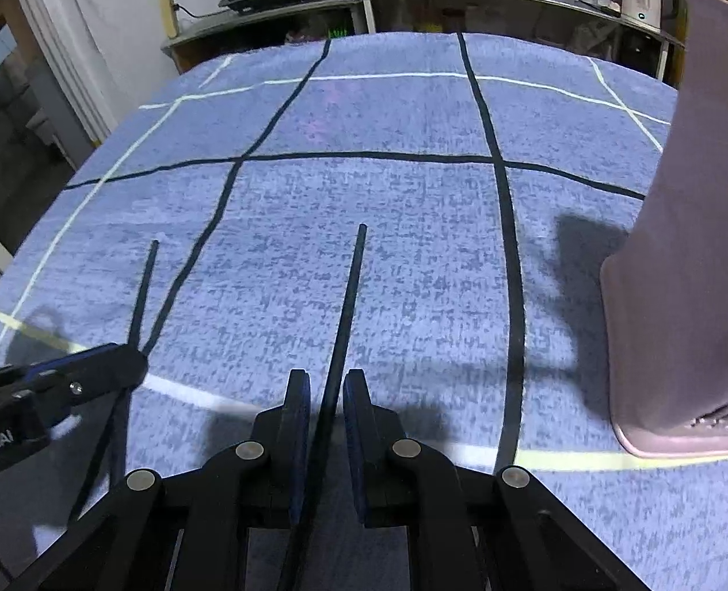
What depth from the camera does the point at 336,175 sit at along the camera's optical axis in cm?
19.8

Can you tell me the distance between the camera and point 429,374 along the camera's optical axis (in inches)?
5.02

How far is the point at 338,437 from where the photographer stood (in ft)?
0.387

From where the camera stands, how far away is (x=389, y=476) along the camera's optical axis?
0.076 m

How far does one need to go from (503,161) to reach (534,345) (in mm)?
117

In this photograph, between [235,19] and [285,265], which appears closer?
[285,265]

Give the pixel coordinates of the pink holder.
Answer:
[700, 253]

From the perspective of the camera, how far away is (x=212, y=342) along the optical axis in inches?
5.74

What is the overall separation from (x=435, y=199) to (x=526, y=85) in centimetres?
19.6

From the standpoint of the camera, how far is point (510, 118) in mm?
220

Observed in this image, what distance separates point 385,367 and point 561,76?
13.81 inches

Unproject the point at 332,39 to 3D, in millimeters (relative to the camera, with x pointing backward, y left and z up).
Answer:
(-364, 30, 324)

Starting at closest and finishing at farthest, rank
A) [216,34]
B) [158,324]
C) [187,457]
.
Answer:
[187,457] < [158,324] < [216,34]

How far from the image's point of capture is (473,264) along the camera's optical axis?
0.501 feet

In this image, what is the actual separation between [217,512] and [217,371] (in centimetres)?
8.9

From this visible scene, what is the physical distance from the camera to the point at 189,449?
0.118 m

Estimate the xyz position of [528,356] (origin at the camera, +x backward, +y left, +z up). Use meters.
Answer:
(-0.126, -0.064, -0.023)

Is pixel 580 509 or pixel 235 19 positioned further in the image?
pixel 235 19
